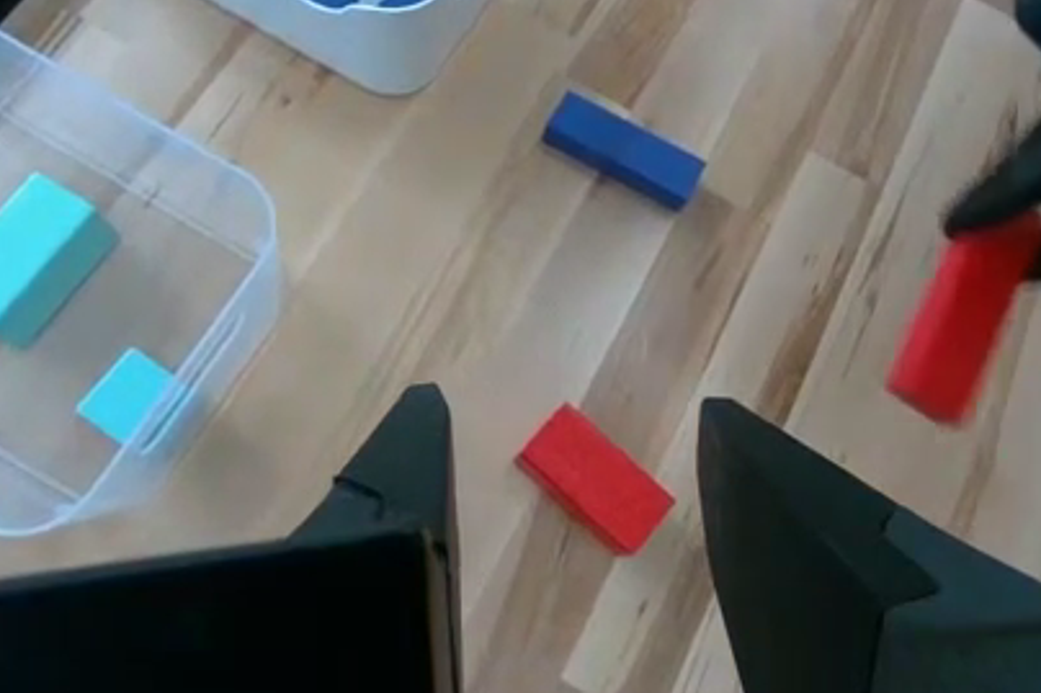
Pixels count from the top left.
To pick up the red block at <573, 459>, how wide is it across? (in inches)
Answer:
1.2
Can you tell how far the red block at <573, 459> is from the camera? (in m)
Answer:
0.339
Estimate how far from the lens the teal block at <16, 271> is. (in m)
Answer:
0.317
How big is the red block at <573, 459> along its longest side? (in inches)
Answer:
2.3
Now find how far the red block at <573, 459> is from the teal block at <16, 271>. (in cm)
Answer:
22.7
